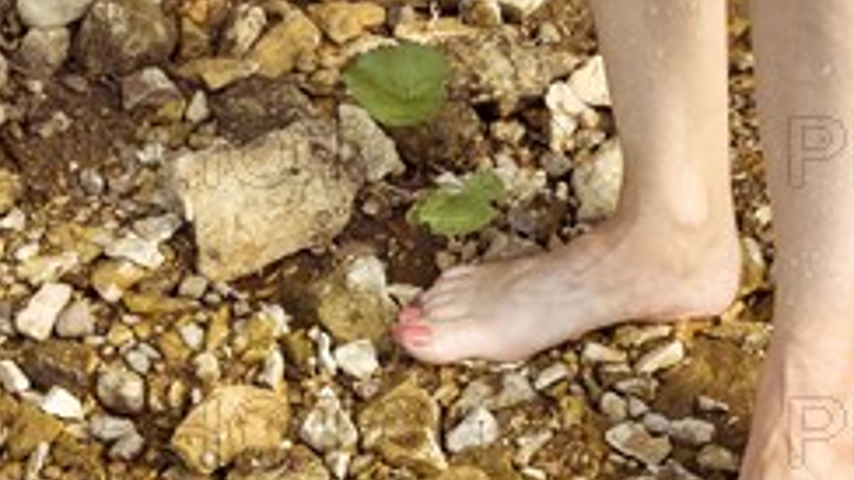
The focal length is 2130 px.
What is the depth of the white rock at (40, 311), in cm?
211.5
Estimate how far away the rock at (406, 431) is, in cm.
201.5
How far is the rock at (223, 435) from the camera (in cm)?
201.0
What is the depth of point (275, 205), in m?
2.145
